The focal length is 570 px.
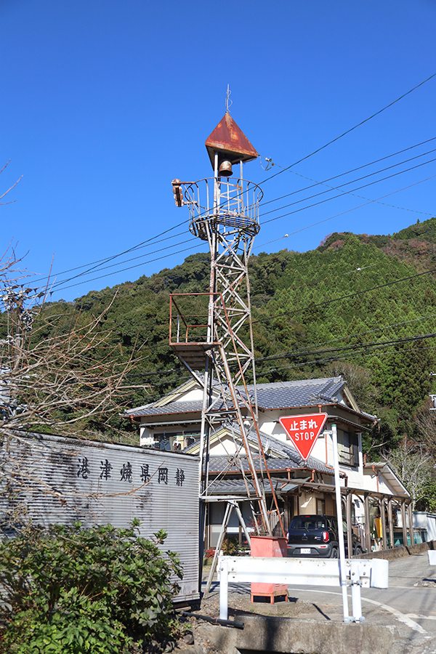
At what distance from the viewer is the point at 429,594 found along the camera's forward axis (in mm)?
11828

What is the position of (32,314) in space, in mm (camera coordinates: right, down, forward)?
(-2024, -139, 6250)

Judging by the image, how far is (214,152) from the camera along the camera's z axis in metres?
14.5

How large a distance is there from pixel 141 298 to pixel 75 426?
32.7 m

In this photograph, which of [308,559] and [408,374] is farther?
[408,374]

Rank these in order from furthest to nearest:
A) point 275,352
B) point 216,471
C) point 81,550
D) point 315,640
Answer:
point 275,352 → point 216,471 → point 315,640 → point 81,550

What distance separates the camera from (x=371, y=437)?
1650 inches

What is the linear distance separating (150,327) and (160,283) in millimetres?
17145

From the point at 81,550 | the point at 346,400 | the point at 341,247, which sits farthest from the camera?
the point at 341,247

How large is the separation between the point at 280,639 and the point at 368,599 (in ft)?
14.9

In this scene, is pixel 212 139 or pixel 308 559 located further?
pixel 212 139

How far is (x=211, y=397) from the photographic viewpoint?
12922mm

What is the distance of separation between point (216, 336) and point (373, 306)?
4352cm

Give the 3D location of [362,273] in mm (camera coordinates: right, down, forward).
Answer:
(15339, -5680, 60969)

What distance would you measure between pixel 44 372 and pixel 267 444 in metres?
18.0

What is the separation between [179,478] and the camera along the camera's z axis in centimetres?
943

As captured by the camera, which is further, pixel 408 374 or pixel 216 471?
pixel 408 374

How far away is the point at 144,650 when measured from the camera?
6684 millimetres

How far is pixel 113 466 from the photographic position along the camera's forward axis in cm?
809

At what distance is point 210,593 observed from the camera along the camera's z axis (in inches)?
420

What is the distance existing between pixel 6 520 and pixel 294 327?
137 feet

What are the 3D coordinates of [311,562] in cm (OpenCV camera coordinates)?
(123, 308, 752)

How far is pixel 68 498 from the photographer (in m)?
7.23
